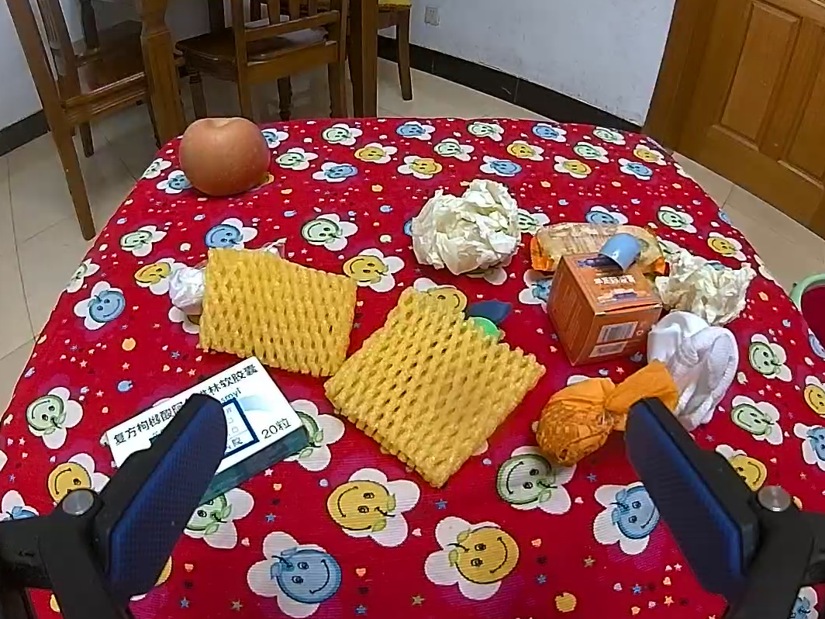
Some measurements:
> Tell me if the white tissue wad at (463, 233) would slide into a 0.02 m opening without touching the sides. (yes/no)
no
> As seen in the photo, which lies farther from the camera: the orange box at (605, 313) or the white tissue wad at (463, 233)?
the white tissue wad
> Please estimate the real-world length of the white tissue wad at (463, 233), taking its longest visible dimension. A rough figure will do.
0.07 m
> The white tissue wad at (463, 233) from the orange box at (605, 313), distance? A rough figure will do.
0.10 m
